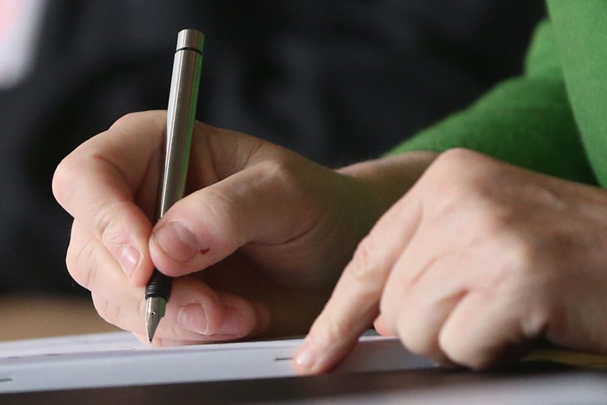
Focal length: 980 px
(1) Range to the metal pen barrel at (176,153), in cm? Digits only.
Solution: 40.4
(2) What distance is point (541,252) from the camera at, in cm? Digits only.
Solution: 29.1
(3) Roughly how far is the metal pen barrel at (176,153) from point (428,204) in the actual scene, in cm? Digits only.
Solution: 13.0
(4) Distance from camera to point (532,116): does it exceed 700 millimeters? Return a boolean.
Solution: False
